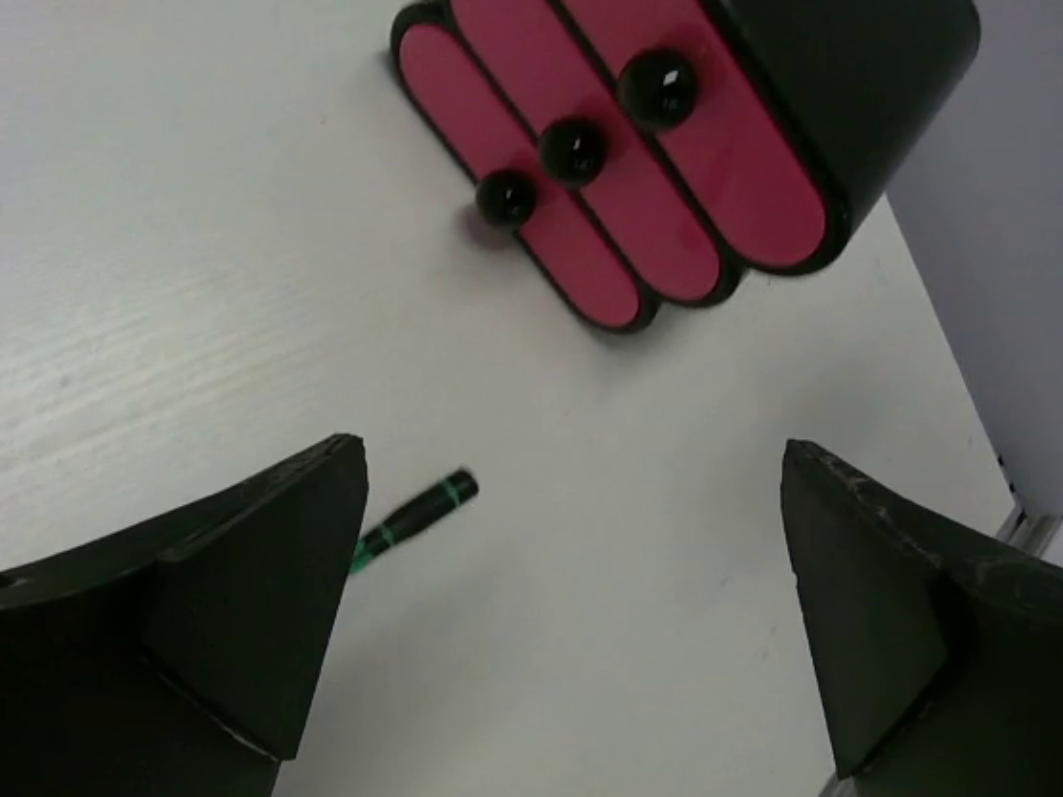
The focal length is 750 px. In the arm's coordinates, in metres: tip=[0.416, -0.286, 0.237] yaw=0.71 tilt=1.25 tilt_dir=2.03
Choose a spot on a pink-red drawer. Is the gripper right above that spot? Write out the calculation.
Pink-red drawer: pixel (455, 98)
Going straight down, the gripper lands at: (282, 520)
Gap right in the image ≈ 0.048 m
Gap up in the image ≈ 0.203 m
Image right, in the arm's axes = (cos(yaw), sin(yaw)) = (cos(0.71), sin(0.71)) = (0.758, 0.652)
Image up, in the arm's axes = (-sin(yaw), cos(yaw)) = (-0.652, 0.758)
Move = gap right · image right + gap up · image up = 0.048 · (0.758, 0.652) + 0.203 · (-0.652, 0.758) = (-0.096, 0.185) m
Target = tip + move = (0.416, -0.286) + (-0.096, 0.185) = (0.320, -0.101) m
Distance to move = √((-0.096)² + 0.185²) = 0.208 m
Lined up (within 0.02 m)? 0.208 ≥ 0.02, so no
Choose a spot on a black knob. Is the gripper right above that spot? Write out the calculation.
Black knob: pixel (656, 88)
Going straight down, the gripper lands at: (282, 520)
Gap right in the image ≈ 0.073 m
Gap up in the image ≈ 0.147 m
Image right, in the arm's axes = (cos(yaw), sin(yaw)) = (cos(0.71), sin(0.71)) = (0.758, 0.652)
Image up, in the arm's axes = (-sin(yaw), cos(yaw)) = (-0.652, 0.758)
Move = gap right · image right + gap up · image up = 0.073 · (0.758, 0.652) + 0.147 · (-0.652, 0.758) = (-0.041, 0.159) m
Target = tip + move = (0.416, -0.286) + (-0.041, 0.159) = (0.375, -0.127) m
Distance to move = √((-0.041)² + 0.159²) = 0.164 m
Lined up (within 0.02 m)? 0.164 ≥ 0.02, so no
